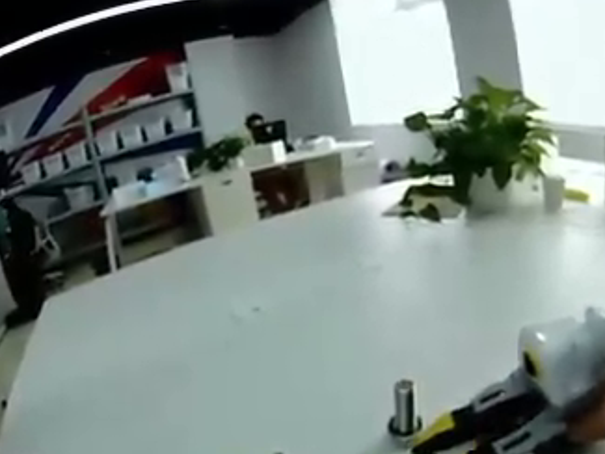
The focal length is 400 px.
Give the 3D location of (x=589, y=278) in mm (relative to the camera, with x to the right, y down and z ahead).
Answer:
(500, 62, 554)

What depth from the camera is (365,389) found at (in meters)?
0.411

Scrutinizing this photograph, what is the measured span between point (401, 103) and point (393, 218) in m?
2.868

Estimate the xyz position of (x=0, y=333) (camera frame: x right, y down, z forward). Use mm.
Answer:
(-2661, 776, 2625)

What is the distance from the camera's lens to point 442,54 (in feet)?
9.618

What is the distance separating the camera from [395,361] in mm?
451

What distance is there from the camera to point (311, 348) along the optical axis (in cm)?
51.5

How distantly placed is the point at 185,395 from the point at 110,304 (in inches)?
19.12

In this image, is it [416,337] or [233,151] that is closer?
[416,337]

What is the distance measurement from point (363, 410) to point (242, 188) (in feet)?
8.919

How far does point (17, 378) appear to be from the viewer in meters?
0.564

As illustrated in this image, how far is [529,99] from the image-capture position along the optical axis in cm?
84.3

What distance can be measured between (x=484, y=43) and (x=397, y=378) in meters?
2.804

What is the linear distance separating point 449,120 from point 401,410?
87.4 cm

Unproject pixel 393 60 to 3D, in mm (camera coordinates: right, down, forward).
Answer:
(846, -1626, 3478)

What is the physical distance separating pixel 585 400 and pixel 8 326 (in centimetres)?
400.0

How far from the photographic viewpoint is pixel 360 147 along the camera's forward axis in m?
3.443

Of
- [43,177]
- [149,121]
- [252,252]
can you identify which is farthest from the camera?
[149,121]

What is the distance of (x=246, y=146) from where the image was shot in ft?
10.965

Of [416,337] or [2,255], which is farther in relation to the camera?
[2,255]

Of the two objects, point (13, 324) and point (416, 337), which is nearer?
point (416, 337)

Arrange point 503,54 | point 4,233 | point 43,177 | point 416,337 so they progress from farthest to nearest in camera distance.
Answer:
point 43,177
point 4,233
point 503,54
point 416,337

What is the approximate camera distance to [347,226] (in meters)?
1.059
